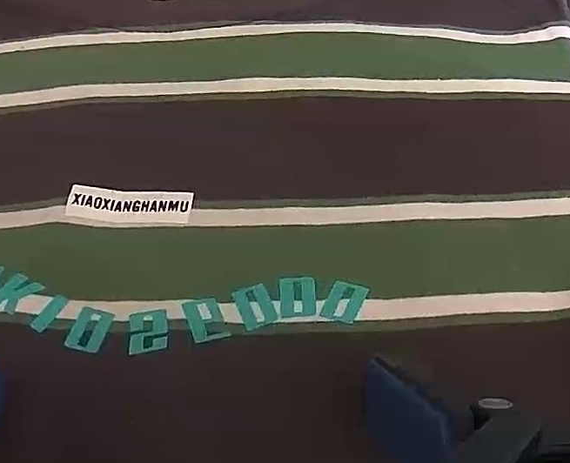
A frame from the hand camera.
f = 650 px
Operator: How far from the camera would you say point <56, 395> is? Roughly is fine.
Robot: 15 cm
Operator: What is the distance between the camera and point <259, 419>? Roughly is fine.
Robot: 15 cm
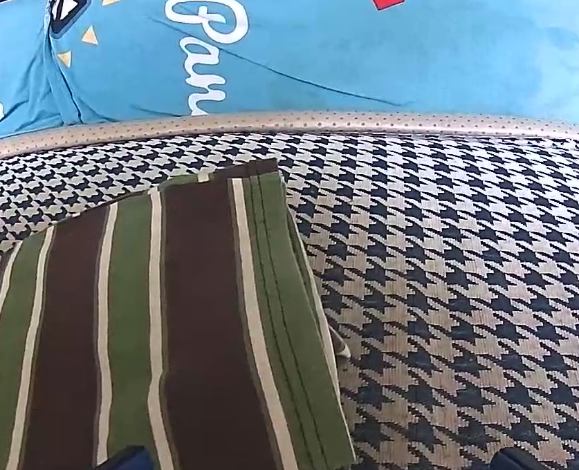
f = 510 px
Operator: How far from the camera would you say point <84, 179> is? Roughly is fine.
Robot: 43 cm
Operator: What is the distance between the camera and point <304, 62>? Roughly is fine.
Robot: 48 cm
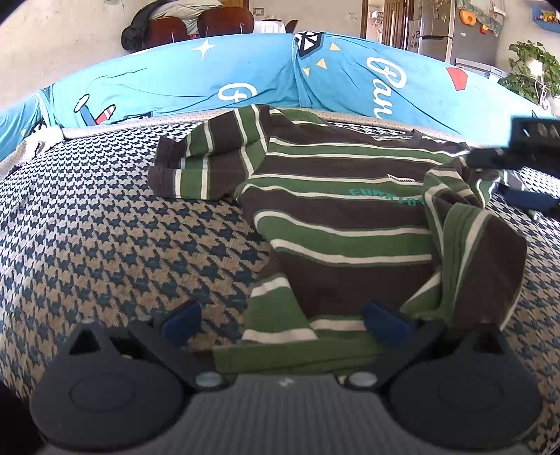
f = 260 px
Operator: How far from the camera would you say point <254, 336> is? Roughly is fine.
Robot: 13 cm
Operator: What is the distance between the camera and point <464, 102>? Roughly is fine.
Robot: 40 cm
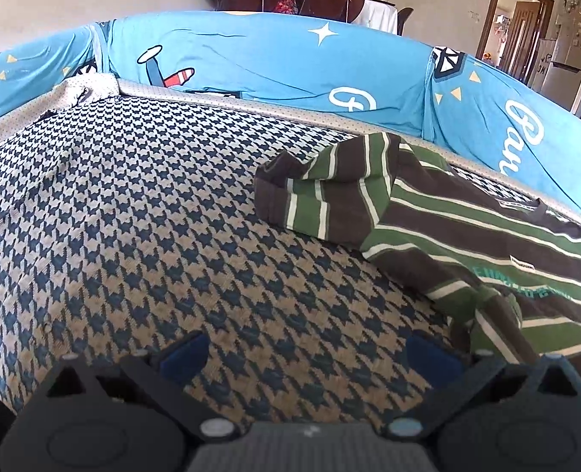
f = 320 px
Operator: How far from the camera would you say point <567, 125> is? Roughly is fine.
Robot: 37 cm
Operator: What is the distance between the camera and point <60, 321>? Roughly is fine.
Robot: 17 cm
